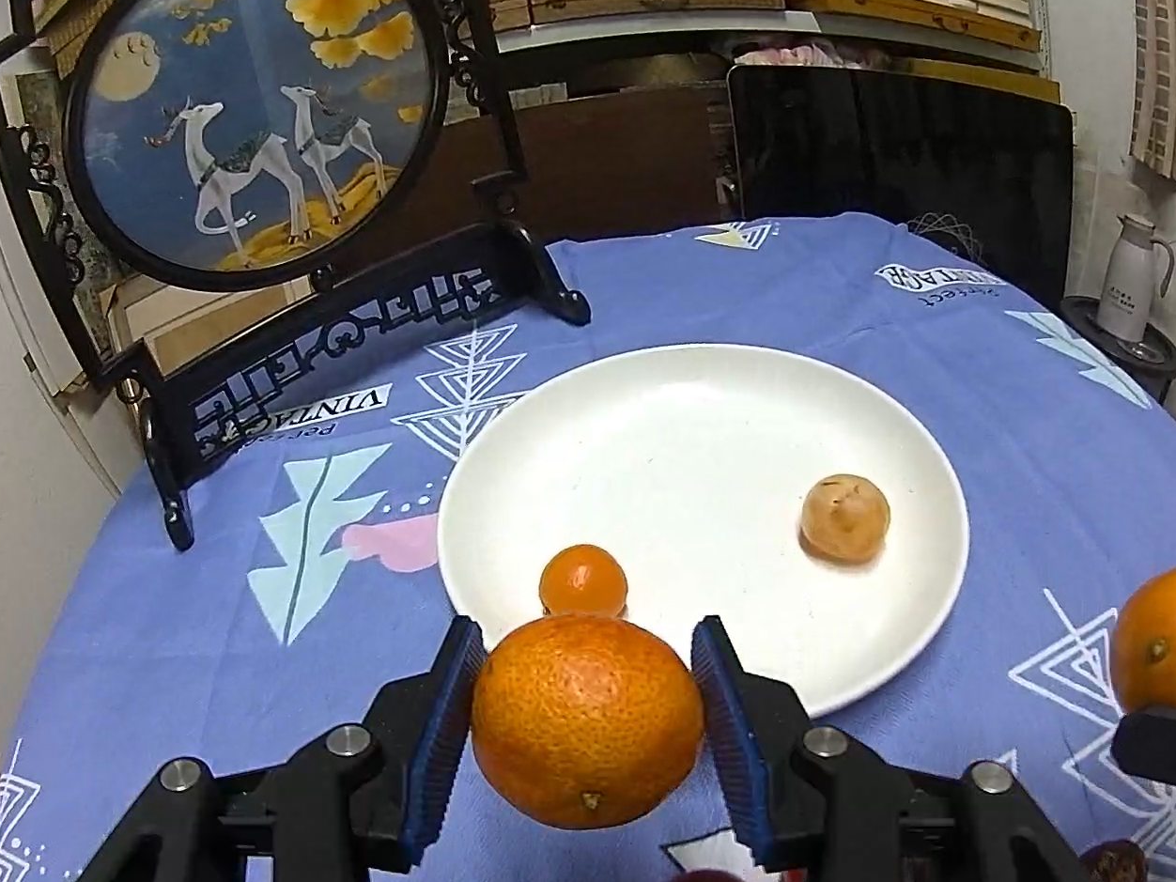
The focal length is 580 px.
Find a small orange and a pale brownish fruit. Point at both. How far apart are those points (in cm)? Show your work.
Small orange: at (580, 581), depth ≈ 23.0 cm
Pale brownish fruit: at (845, 513), depth ≈ 23.7 cm
Gap across the image ≈ 12.0 cm
Depth gap = 23.7 - 23.0 = 0.7 cm
Straight-line distance = sqrt(gap across the image^2 + depth gap^2) = sqrt(12.0^2 + 0.7^2) = 12.0 cm
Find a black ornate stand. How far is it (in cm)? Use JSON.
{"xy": [198, 411], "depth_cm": 38.6}
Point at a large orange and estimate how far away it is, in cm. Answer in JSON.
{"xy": [584, 708], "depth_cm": 9.2}
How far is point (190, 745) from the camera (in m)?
0.226
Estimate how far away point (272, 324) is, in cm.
39.4
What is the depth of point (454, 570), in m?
0.248
